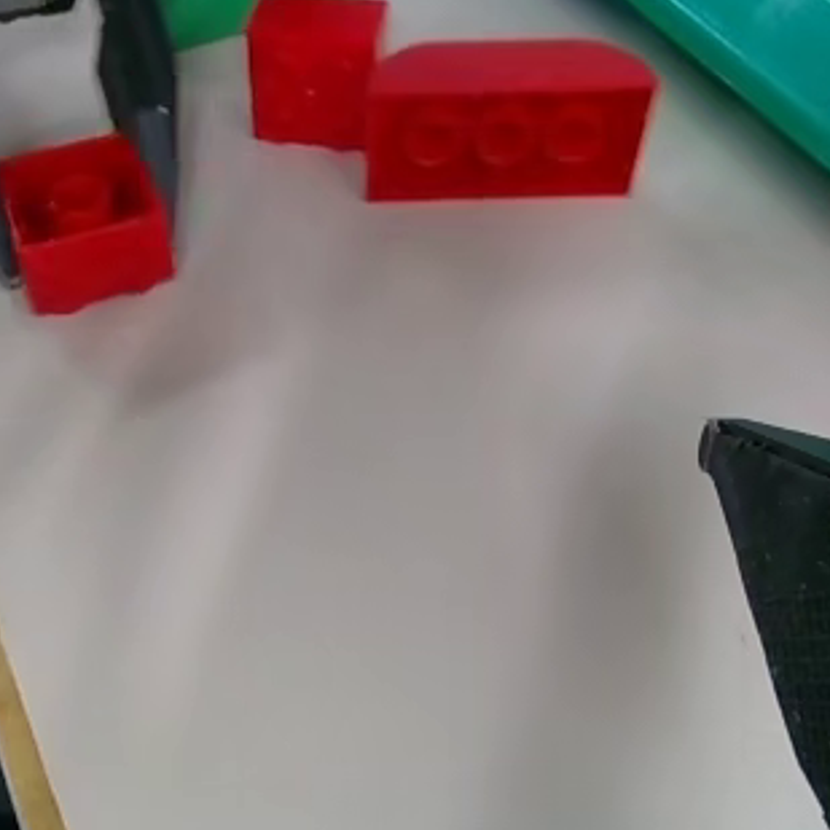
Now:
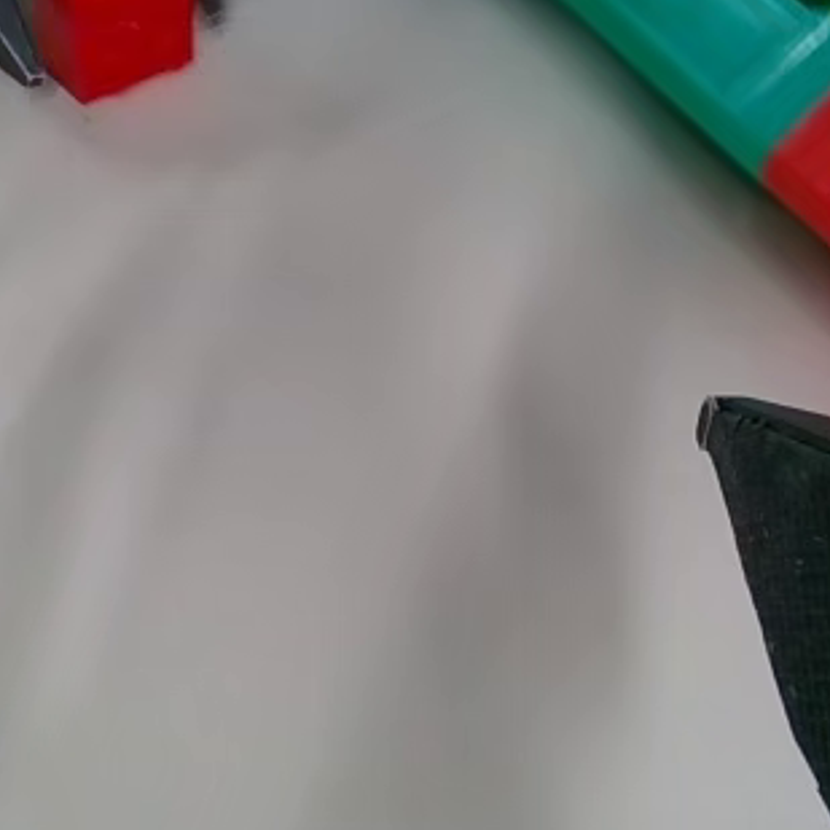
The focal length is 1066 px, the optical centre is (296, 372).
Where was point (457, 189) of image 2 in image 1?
[574, 220]
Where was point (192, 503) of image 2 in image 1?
[340, 519]
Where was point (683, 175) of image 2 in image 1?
[794, 199]
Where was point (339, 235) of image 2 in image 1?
[464, 268]
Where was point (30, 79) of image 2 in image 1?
moved
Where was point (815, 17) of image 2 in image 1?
out of view
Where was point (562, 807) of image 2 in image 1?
[696, 794]
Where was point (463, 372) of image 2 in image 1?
[586, 393]
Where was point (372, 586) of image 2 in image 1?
[508, 593]
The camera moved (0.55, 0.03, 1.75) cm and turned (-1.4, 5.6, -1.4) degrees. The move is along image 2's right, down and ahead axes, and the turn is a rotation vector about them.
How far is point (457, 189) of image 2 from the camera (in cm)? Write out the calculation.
Match in image 1: (574, 220)
Lens distortion: small
With the camera's turn undone = (574, 220) rotated by (1.4, -5.6, 1.4) degrees = (470, 202)
Shift in x = 470 − 457 = 13 px
Pixels from centre = 470 − 296 = 174 px
Depth = (focal length × move right − pixels from centre × move ahead) ÷ shift = (1066 × 0.55 − 174 × 1.75) ÷ 13 = (586.3 − 304.5) ÷ 13 = 281.8 ÷ 13 = 21.7 cm
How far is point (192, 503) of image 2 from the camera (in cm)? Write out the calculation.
Match in image 1: (340, 519)
Lens distortion: small
With the camera's turn undone = (340, 519) rotated by (1.4, -5.6, 1.4) degrees = (232, 492)
Shift in x = 232 − 192 = 40 px
Pixels from centre = 232 − 296 = -64 px
Depth = (focal length × move right − pixels from centre × move ahead) ÷ shift = (1066 × 0.55 − (-64) × 1.75) ÷ 40 = (586.3 − (-112)) ÷ 40 = 698.3 ÷ 40 = 17.5 cm
